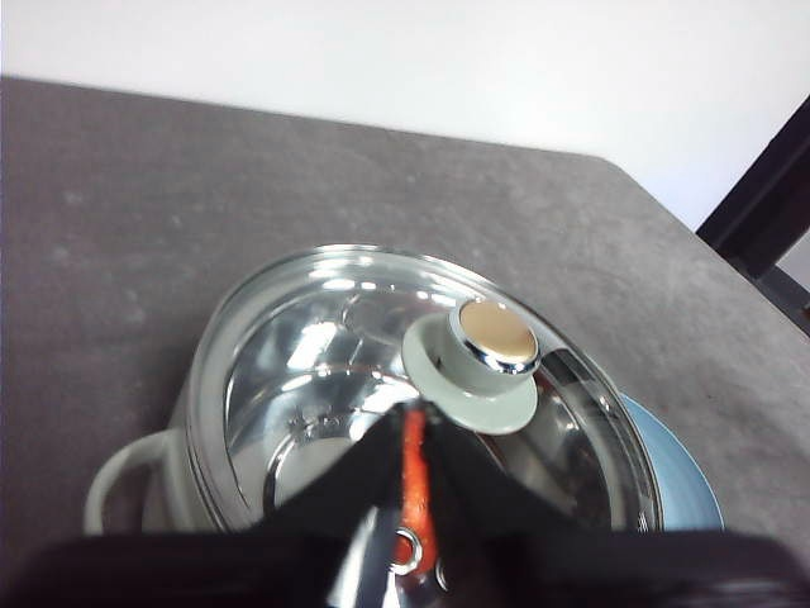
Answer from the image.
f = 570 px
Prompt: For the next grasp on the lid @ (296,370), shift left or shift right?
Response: left

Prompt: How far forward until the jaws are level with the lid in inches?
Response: 7.0 in

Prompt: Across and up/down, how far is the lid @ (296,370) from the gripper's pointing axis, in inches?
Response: left: 2.6 in and down: 3.0 in

